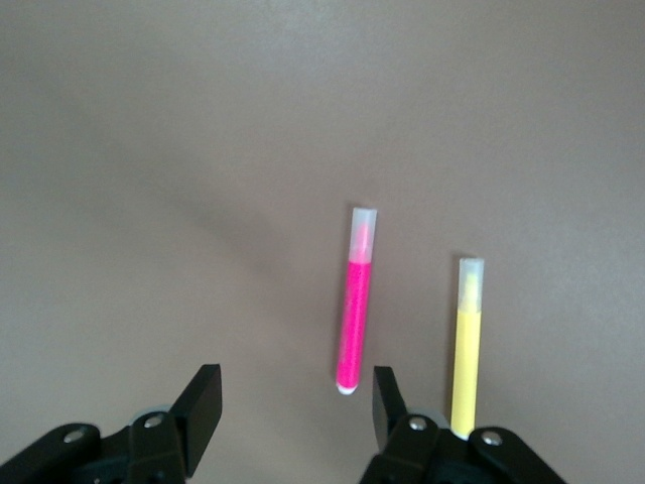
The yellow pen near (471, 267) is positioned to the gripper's right.
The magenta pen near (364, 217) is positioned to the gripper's right.
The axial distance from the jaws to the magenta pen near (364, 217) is 0.099 m.
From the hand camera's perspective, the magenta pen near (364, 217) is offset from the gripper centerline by 0.066 m up.
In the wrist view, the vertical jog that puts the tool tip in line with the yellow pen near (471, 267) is 0.033 m up.
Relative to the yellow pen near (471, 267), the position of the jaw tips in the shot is lower.
